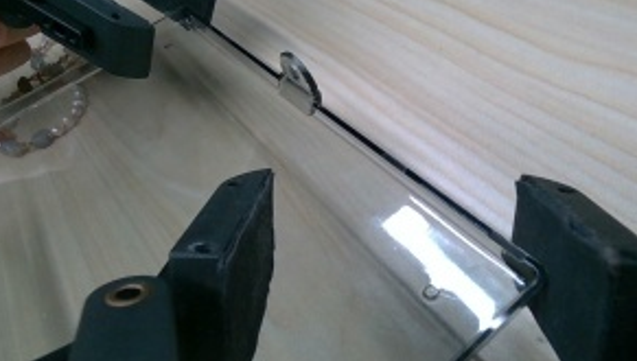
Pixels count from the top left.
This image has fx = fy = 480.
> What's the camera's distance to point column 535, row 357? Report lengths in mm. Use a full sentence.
The z-distance from the camera to point column 535, row 357 is 112 mm.
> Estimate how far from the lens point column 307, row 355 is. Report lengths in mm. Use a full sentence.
From the lens, point column 307, row 355 is about 132 mm away.
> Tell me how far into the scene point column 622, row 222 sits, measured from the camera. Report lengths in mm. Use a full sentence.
The distance between the lens and point column 622, row 222 is 124 mm.
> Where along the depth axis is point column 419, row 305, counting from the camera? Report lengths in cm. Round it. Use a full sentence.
In this image, the depth of point column 419, row 305 is roughly 13 cm.
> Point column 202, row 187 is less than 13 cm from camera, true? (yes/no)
no
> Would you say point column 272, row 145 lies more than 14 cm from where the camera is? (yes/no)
yes
